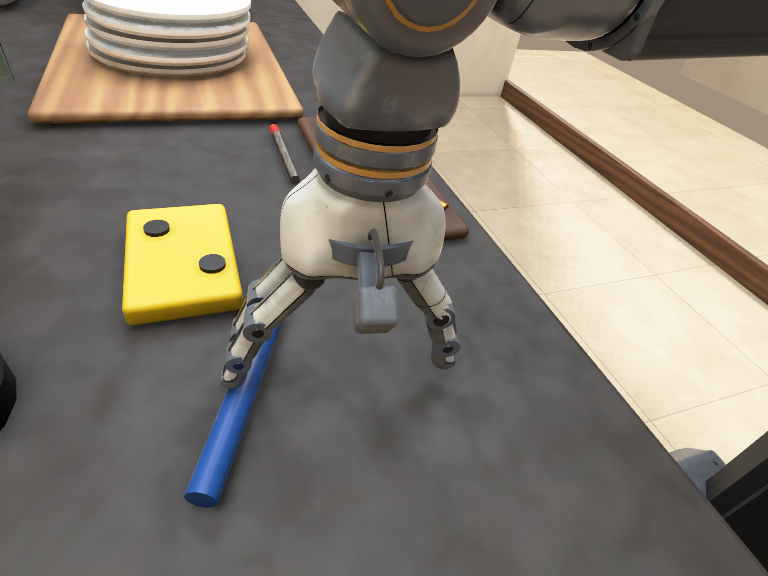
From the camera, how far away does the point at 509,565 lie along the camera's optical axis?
28.0 cm

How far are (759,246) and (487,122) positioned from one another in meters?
1.69

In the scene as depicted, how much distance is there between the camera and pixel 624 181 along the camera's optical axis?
2.64 m

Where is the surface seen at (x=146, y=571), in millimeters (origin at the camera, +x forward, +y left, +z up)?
(255, 127, -152)

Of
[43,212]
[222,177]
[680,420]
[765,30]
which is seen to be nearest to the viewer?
[765,30]

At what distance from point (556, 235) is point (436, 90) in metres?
2.19

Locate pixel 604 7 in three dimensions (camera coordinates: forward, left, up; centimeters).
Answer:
(19.7, -9.1, 11.6)

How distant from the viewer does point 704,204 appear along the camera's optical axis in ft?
8.78

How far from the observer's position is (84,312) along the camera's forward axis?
380 millimetres

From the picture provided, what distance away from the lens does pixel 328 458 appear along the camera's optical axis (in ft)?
1.03

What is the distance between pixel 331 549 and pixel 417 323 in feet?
0.65

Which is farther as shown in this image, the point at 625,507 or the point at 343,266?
the point at 625,507

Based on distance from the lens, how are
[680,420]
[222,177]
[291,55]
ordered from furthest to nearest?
[680,420] > [291,55] > [222,177]

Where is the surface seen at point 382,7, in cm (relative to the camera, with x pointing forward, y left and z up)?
(16.5, 0.1, 9.7)

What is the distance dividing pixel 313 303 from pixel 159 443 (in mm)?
165

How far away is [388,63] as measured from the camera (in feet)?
0.60

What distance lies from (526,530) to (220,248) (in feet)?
1.07

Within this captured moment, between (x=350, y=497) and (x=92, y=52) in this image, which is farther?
(x=92, y=52)

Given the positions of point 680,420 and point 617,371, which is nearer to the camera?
point 680,420

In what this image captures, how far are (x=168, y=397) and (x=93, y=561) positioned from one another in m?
0.10

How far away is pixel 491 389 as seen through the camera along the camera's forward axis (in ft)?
1.23

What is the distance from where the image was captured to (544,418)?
36.1 cm

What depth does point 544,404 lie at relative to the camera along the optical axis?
1.217ft
